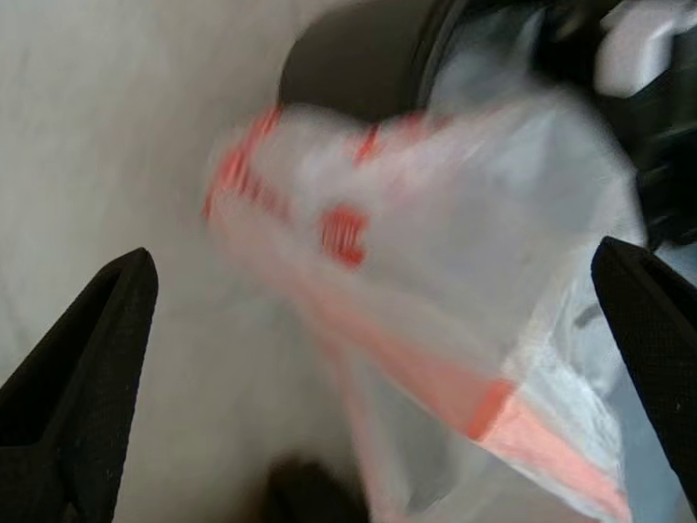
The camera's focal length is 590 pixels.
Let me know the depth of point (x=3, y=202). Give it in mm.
I'd say 495 mm.

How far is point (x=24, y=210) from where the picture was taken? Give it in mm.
About 504 mm from the camera.

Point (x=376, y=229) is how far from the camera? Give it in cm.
I'd estimate 24.2 cm.

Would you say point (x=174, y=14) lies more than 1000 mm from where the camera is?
No

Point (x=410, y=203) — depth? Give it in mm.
It's roughly 245 mm from the lens.

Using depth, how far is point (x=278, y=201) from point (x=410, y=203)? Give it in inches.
Around 2.6 in.

